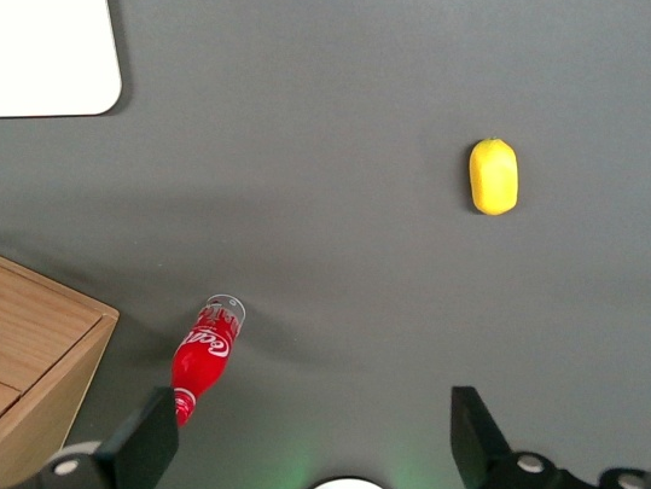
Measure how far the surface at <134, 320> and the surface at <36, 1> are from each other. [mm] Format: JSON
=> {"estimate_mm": 366}
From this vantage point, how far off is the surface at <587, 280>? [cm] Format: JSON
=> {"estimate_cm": 55.6}
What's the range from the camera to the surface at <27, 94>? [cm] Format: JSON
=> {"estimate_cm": 49.4}
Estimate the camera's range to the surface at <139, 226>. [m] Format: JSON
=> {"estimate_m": 0.548}
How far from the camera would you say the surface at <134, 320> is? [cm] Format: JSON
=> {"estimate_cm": 59.5}
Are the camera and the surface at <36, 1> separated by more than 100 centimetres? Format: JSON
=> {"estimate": false}
